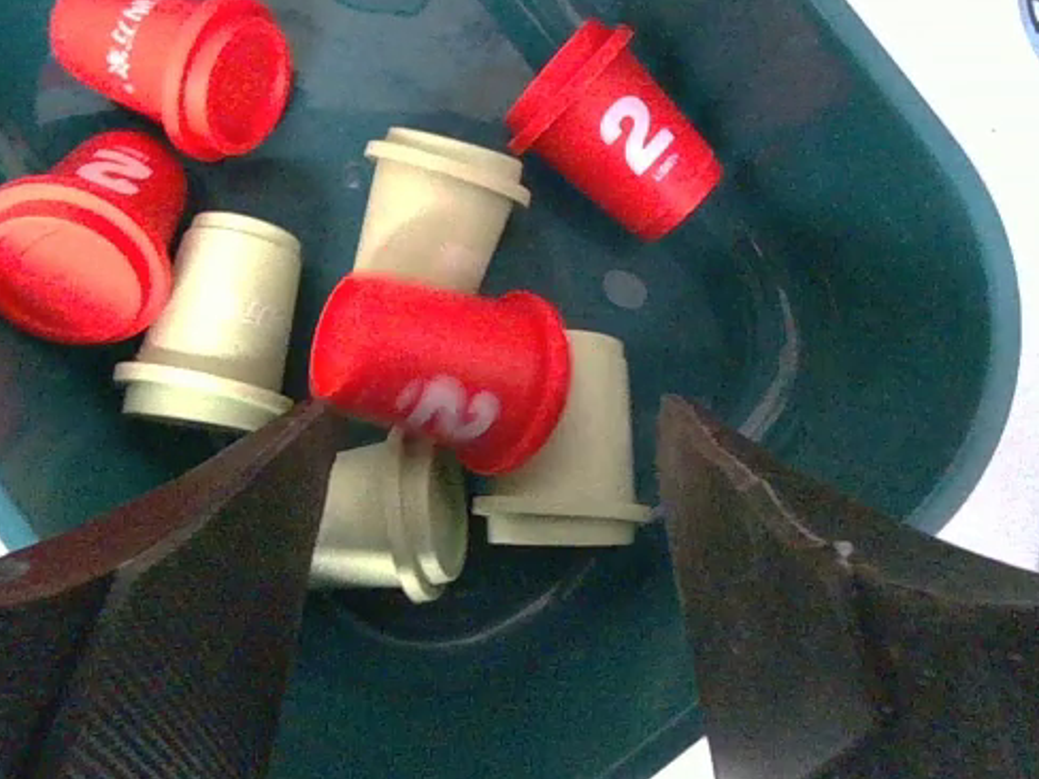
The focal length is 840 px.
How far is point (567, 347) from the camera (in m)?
0.166
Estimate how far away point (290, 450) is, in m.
0.124
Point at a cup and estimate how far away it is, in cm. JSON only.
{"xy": [67, 243], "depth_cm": 15.3}
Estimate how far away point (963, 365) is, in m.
0.145
